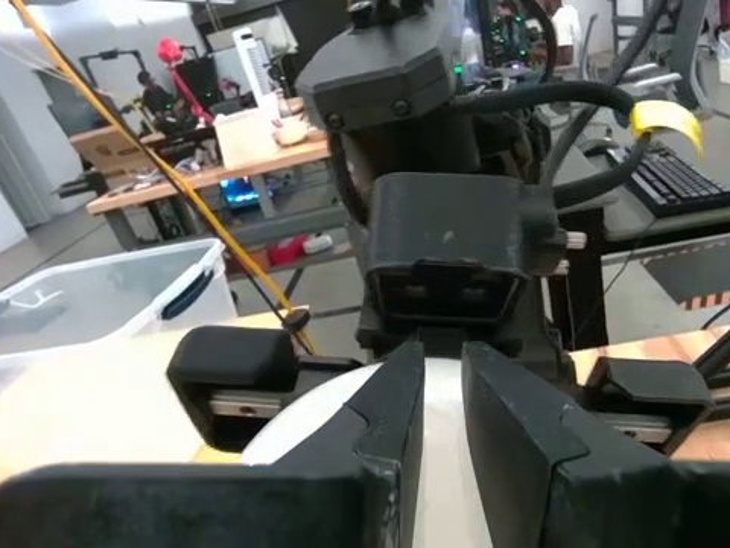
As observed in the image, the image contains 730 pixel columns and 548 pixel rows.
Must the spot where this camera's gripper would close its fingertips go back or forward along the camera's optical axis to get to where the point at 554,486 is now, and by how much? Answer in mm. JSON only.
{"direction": "back", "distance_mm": 50}

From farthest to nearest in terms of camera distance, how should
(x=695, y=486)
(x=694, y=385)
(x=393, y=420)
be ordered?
(x=694, y=385) > (x=393, y=420) > (x=695, y=486)

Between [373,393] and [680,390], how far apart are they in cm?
12.2

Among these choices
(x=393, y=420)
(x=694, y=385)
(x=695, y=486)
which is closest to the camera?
(x=695, y=486)

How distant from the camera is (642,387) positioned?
14.8cm

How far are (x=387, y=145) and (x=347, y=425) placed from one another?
0.457ft

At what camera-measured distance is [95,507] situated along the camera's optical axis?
0.037m

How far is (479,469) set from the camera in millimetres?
91

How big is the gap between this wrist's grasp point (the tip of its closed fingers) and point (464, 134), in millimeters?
115

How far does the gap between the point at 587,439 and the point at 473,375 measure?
30mm

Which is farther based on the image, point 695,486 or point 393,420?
point 393,420

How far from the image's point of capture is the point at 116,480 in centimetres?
3.6

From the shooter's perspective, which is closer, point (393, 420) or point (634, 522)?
point (634, 522)

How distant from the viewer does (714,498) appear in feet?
0.111

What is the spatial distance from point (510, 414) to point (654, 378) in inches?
4.23

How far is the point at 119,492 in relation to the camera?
36 millimetres

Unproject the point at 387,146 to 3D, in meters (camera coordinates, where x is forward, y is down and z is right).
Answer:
(0.188, -0.048, 0.009)

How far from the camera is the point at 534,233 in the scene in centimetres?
14.8

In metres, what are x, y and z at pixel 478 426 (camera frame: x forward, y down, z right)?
(0.091, 0.029, 0.021)

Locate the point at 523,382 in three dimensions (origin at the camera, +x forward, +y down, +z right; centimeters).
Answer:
(8.0, 1.8, 2.7)

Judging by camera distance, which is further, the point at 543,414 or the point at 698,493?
the point at 543,414

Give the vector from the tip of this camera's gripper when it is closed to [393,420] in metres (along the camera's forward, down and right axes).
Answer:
(-0.040, 0.000, -0.015)

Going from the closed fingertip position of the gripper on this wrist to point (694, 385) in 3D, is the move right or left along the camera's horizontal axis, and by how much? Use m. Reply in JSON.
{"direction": "right", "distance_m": 0.087}

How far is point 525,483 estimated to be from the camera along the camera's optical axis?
6.8cm

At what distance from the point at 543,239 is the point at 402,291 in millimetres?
47

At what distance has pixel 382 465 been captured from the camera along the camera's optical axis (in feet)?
0.185
